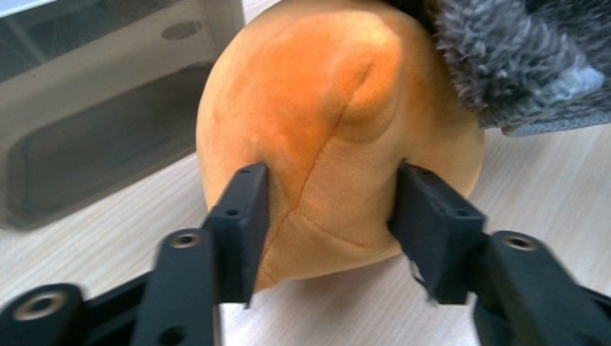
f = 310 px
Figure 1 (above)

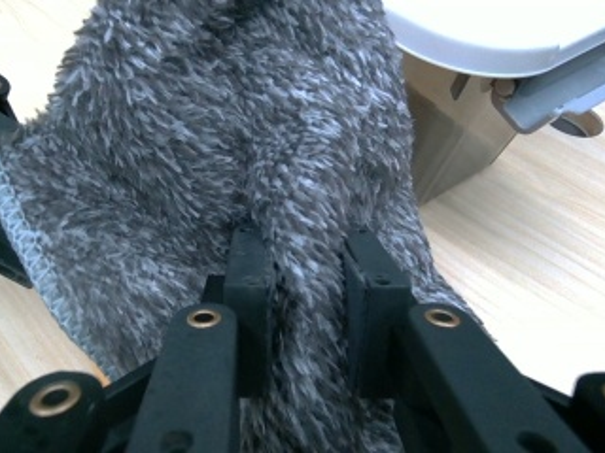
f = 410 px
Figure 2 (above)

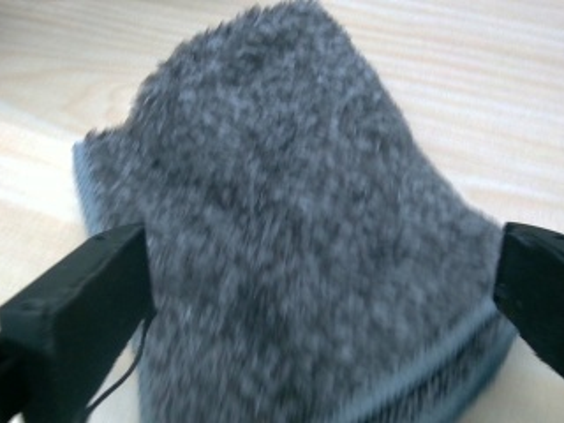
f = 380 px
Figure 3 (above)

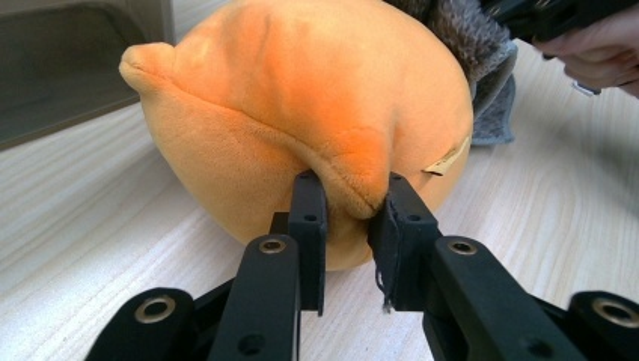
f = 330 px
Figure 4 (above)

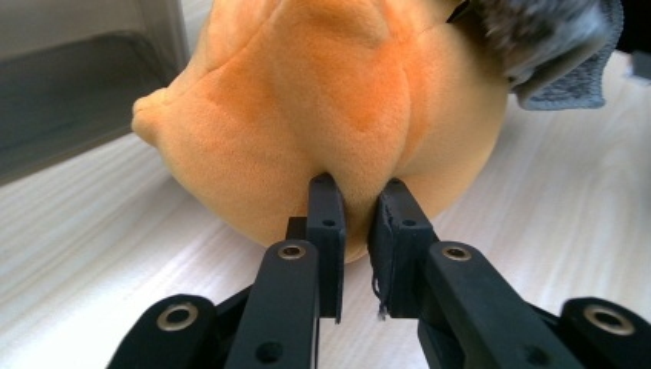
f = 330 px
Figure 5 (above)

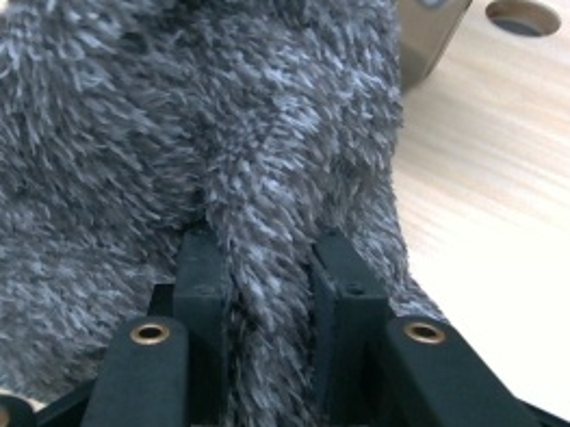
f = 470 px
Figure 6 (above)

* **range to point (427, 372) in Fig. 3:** 3.8 inches
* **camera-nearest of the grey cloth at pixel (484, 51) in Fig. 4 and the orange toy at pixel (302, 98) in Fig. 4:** the orange toy
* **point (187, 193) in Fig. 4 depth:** 7.0 inches
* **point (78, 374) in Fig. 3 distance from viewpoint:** 2.5 inches
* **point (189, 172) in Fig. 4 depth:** 4.7 inches
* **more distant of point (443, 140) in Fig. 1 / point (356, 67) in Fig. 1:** point (443, 140) in Fig. 1
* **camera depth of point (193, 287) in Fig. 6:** 3.0 inches
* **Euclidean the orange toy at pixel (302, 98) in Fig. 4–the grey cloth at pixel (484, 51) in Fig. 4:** 4.2 inches
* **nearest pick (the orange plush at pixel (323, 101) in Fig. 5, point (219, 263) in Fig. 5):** the orange plush at pixel (323, 101) in Fig. 5
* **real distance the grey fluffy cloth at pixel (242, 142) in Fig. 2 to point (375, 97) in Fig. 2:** 1.3 inches
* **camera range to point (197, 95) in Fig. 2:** 3.6 inches
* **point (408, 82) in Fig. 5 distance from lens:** 4.4 inches
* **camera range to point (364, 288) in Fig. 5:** 6.2 inches
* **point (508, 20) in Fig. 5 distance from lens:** 4.7 inches
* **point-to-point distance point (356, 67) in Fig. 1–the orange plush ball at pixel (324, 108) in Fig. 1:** 0.5 inches
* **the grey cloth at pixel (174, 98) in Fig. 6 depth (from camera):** 3.7 inches
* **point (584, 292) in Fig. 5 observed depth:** 6.5 inches
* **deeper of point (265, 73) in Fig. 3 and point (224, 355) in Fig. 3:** point (265, 73) in Fig. 3
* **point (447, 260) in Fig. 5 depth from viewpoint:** 2.7 inches
